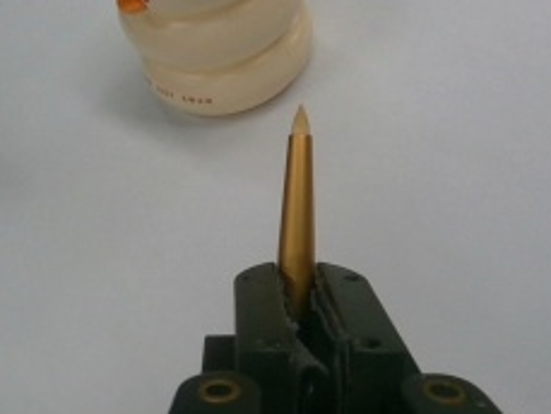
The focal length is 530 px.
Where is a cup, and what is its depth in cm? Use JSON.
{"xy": [220, 54], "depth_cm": 26.2}
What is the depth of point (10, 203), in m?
0.308
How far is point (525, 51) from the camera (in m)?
0.278
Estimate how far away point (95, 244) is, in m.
0.280
